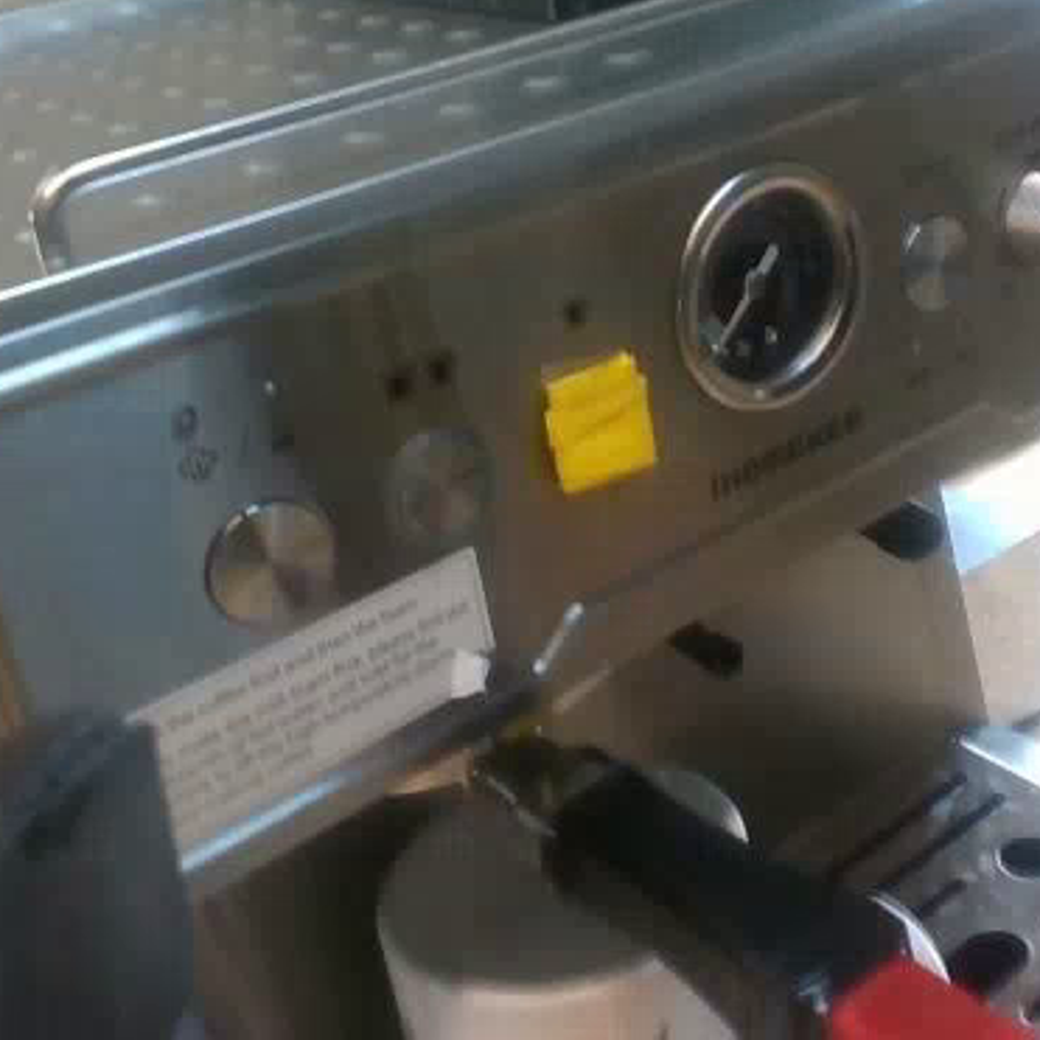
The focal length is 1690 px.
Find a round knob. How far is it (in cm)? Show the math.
Position in the image: (270, 562)
Endpoints: (205, 570), (333, 557)
Apparent span = sqrt((333 - 205)**2 + (570 - 557)**2) = 129 px
Actual span ~ 1.9 cm
Depth = focal length * actual span / apparent span = 1690 * 1.9 / 129 = 24.9 cm
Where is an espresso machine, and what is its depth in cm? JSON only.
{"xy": [452, 326], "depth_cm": 26.2}
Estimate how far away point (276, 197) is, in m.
0.242
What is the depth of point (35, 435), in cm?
22.2
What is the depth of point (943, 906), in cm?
47.4
